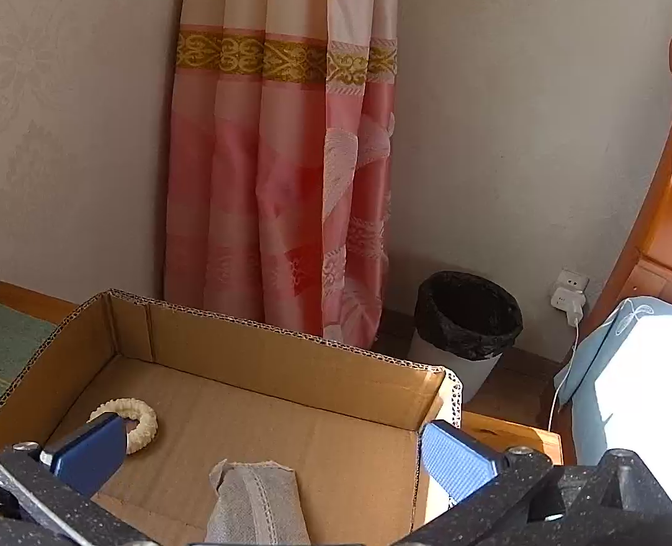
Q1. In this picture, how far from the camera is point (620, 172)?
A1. 91.7 cm

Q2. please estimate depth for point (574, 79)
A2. 85.3 cm

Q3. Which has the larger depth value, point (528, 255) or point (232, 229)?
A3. Point (528, 255)

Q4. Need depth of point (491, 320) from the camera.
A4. 106.0 cm

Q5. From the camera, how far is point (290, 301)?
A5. 76.3 cm

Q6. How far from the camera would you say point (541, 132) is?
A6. 93.4 cm

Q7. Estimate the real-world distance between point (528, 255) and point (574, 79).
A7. 44.5 cm

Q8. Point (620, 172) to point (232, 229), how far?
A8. 87.5 cm

